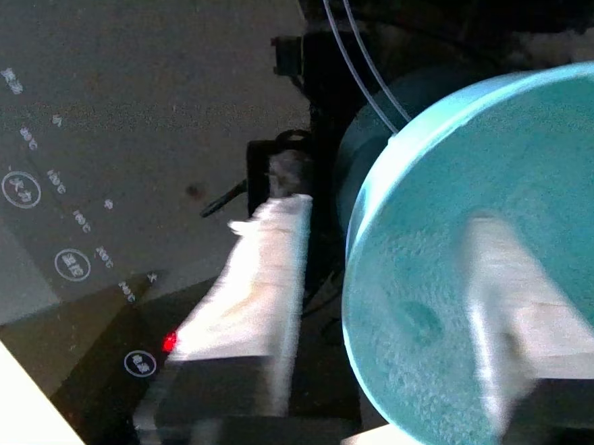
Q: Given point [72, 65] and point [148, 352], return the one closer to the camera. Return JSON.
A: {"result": "point [72, 65]"}
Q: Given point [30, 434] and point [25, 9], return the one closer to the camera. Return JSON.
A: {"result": "point [25, 9]"}
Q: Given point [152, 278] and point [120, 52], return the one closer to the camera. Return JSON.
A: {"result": "point [120, 52]"}
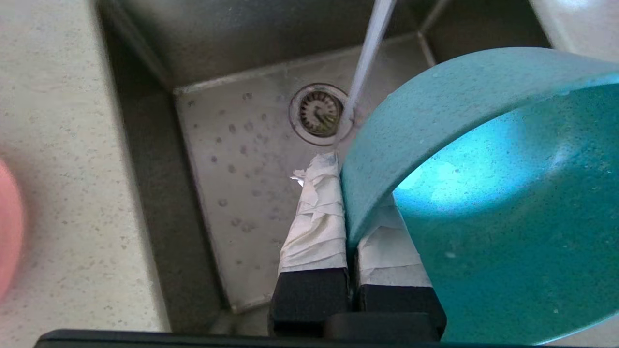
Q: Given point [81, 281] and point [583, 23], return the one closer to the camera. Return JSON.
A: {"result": "point [81, 281]"}
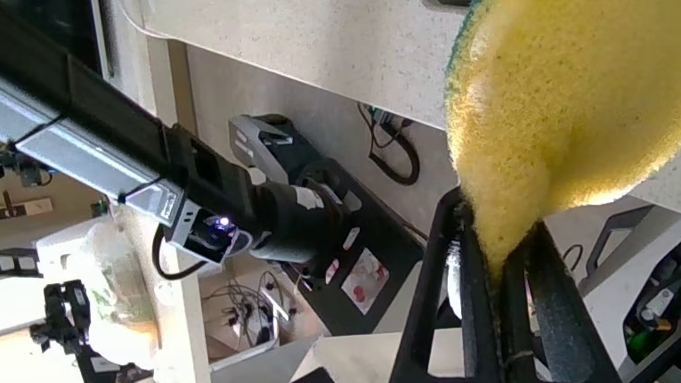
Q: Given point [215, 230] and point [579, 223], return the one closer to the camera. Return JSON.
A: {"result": "point [215, 230]"}
